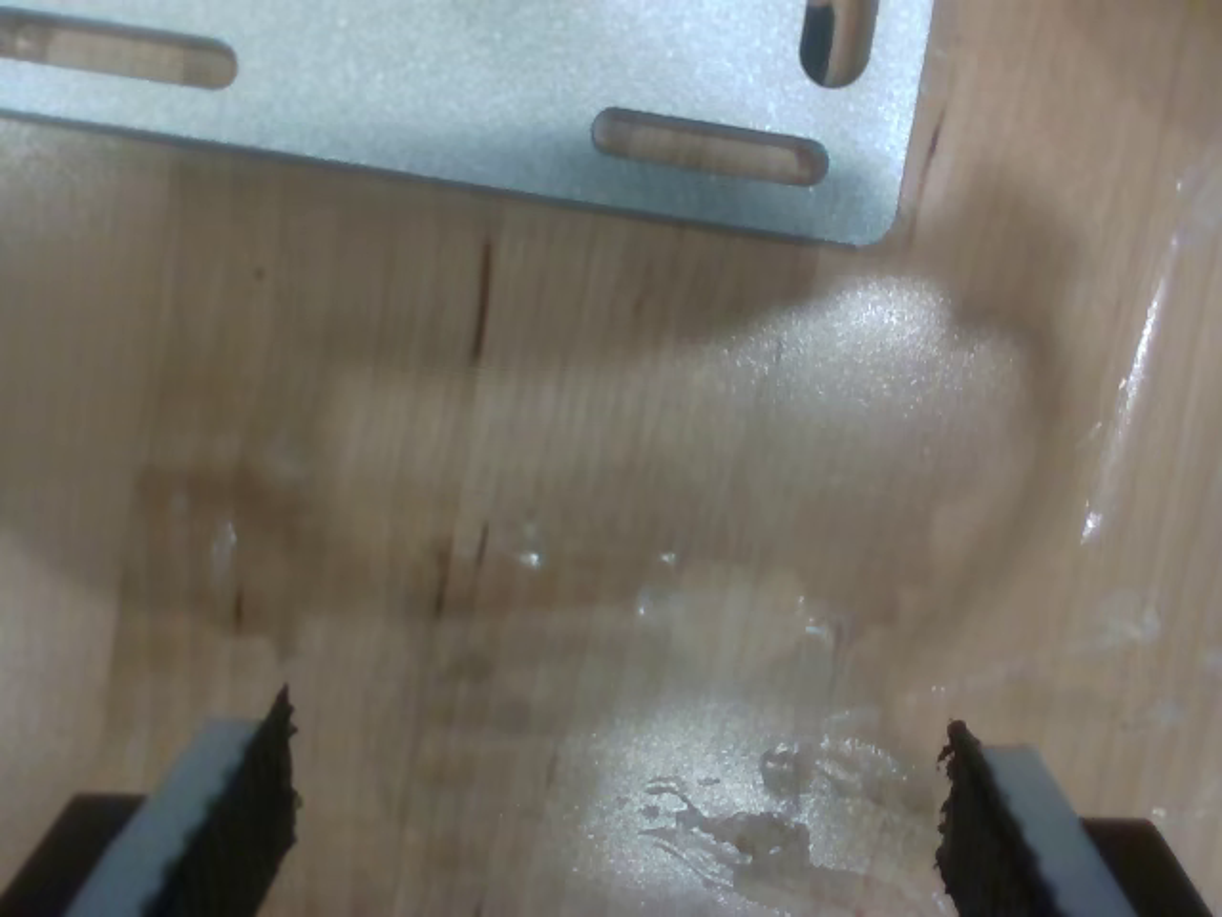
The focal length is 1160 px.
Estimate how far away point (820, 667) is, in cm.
17.2
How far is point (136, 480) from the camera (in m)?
0.16
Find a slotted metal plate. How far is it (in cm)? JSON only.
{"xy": [478, 94], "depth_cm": 15.1}
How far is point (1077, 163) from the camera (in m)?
0.16
